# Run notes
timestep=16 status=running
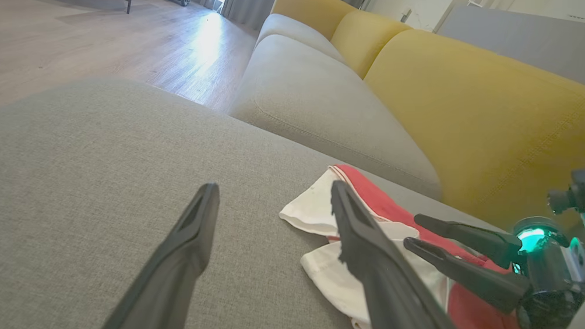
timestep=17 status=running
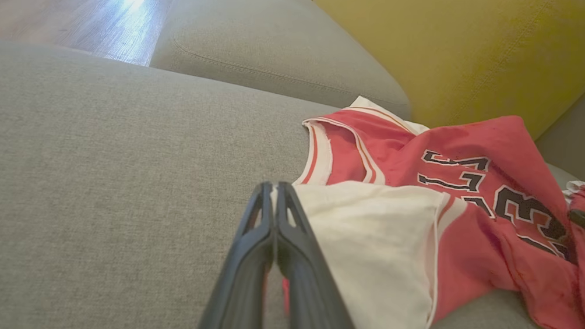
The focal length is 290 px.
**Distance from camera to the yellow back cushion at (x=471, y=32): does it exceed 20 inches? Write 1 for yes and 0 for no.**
1

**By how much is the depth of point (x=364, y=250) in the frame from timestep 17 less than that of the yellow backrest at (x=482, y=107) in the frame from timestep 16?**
25.8 inches

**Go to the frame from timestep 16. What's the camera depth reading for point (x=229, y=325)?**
7.1 inches

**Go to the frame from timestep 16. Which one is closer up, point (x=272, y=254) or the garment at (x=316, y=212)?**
point (x=272, y=254)

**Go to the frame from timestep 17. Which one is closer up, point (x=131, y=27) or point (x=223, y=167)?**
point (x=223, y=167)

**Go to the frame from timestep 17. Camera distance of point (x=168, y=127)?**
9.0 inches

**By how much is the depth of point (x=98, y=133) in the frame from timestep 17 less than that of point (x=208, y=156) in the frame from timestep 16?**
4.6 inches

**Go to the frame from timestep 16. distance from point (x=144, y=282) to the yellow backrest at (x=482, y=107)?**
36.6 inches

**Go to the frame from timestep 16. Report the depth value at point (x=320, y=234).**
11.2 inches

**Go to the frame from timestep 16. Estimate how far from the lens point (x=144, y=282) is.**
2.5 inches

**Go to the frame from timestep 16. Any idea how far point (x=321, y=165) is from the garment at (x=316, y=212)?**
5.8 inches

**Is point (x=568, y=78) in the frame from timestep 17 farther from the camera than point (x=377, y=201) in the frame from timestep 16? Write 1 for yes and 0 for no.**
1

